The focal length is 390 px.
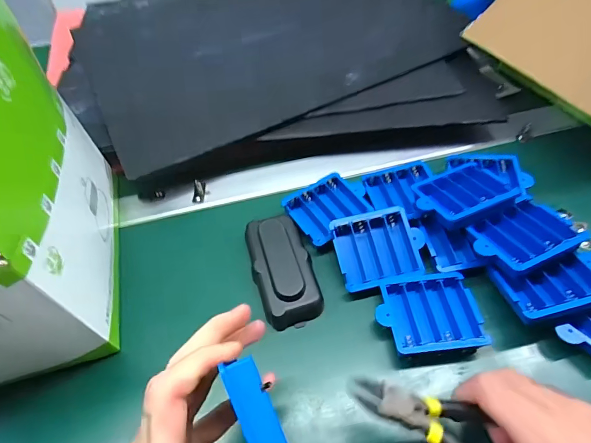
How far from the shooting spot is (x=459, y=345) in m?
0.29

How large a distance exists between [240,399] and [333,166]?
34.8 centimetres

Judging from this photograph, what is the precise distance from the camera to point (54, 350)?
282mm

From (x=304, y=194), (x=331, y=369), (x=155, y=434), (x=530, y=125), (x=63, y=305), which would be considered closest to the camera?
(x=155, y=434)

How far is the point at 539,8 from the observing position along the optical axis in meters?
0.42

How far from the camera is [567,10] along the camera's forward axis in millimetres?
404

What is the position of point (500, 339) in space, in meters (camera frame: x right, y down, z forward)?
(0.177, 0.102, 0.339)

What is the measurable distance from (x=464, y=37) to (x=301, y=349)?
0.40m

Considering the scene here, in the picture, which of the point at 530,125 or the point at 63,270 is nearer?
the point at 63,270

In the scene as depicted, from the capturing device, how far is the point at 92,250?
31.4 centimetres

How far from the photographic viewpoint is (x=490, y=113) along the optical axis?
42.4 centimetres

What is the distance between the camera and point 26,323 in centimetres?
24.9

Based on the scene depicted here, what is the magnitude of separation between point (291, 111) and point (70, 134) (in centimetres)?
21.7

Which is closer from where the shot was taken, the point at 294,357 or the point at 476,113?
the point at 294,357

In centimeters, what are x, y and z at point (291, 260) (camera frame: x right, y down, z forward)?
(-0.3, 3.4, 33.9)

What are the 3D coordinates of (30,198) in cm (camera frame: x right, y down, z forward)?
(-16.1, -1.4, 24.1)

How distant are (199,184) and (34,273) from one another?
0.695ft

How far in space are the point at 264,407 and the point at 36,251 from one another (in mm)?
168

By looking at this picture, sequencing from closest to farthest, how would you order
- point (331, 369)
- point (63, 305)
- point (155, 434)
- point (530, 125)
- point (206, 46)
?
point (155, 434)
point (63, 305)
point (331, 369)
point (530, 125)
point (206, 46)

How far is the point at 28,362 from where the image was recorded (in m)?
0.28

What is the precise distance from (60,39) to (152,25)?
0.15 meters

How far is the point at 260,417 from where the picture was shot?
0.19 m

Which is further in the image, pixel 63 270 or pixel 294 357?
pixel 294 357
